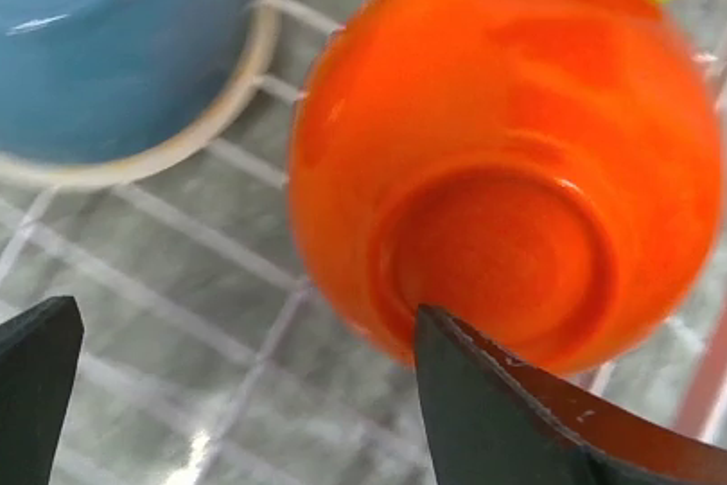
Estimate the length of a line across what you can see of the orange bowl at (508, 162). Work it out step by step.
Actual size ≈ 10.0 cm
Edge pixels: (290, 142), (723, 177)
Size in pixels = √((723 - 290)² + (177 - 142)²) = 434 px
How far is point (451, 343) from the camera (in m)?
0.121
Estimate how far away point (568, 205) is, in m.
0.142
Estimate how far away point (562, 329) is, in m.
0.153
